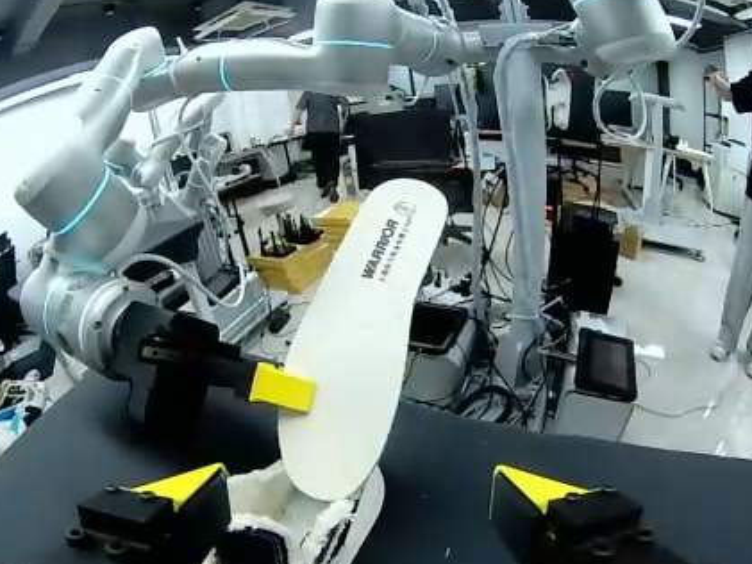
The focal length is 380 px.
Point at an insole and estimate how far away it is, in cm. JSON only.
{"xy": [349, 347], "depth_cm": 24.9}
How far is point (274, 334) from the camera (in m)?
2.02
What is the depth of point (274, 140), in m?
5.34
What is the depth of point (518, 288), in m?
1.04
